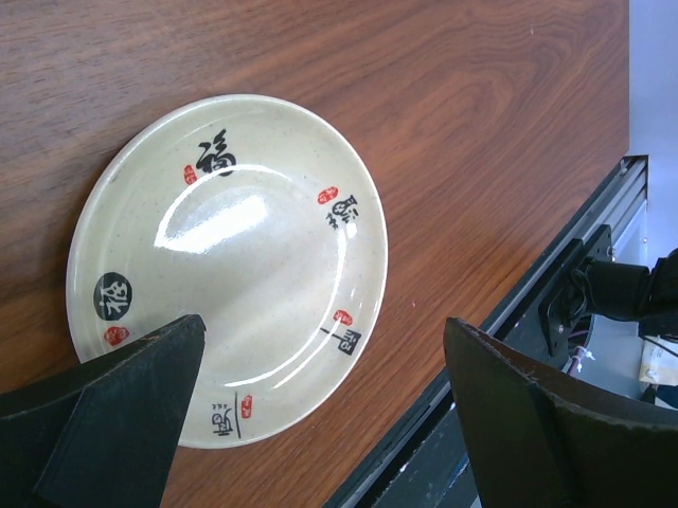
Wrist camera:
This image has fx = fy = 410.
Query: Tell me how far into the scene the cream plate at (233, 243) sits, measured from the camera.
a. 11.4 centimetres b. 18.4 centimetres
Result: b
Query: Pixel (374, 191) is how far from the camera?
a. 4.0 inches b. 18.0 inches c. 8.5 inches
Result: c
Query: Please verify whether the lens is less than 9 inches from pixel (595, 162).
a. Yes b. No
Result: b
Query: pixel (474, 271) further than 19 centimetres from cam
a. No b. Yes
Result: b
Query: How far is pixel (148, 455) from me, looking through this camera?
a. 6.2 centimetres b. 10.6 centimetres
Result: b
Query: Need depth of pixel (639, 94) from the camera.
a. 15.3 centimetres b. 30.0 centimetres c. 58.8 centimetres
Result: c
